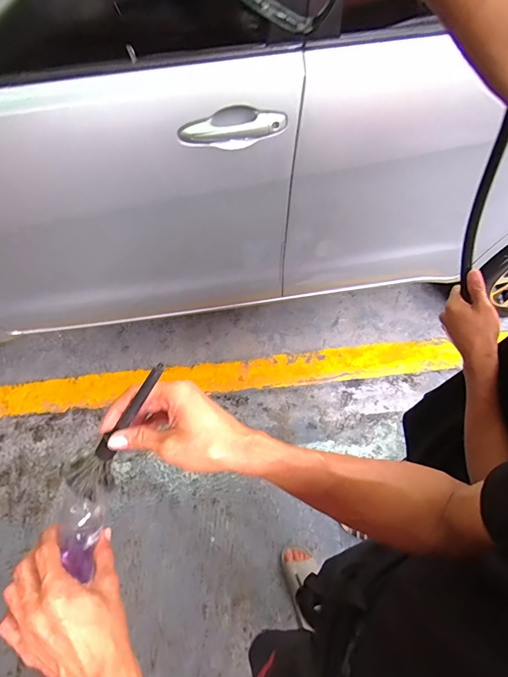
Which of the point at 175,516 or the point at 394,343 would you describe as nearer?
the point at 175,516

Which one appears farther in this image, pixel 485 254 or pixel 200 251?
pixel 485 254

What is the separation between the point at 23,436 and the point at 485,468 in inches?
66.57

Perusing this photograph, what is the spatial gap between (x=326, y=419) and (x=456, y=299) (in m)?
1.175

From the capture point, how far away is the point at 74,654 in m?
0.329

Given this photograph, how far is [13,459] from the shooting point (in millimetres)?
1537

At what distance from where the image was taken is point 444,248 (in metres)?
1.487

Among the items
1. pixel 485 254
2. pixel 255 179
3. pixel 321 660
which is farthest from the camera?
pixel 485 254

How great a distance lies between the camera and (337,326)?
196.9 centimetres

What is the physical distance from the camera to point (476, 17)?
0.296 m

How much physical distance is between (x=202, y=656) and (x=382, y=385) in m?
1.226

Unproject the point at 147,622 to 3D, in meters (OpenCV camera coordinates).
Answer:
(-0.339, 0.906, 1.210)

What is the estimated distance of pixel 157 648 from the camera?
1176 millimetres

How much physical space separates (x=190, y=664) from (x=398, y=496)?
122.0cm

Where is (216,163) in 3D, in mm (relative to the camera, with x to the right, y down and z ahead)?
(-110, -509, 1102)

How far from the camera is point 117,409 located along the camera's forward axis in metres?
0.371

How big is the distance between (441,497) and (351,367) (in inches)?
57.41

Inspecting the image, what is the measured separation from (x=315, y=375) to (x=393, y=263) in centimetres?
61.8

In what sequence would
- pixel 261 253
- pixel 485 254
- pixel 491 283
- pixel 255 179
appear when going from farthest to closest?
1. pixel 491 283
2. pixel 485 254
3. pixel 261 253
4. pixel 255 179

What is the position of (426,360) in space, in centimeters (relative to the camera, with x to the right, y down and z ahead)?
(86.2, 11.0, 189.3)

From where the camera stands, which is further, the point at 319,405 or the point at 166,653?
the point at 319,405

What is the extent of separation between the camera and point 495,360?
0.507 m

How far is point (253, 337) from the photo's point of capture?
189.7cm
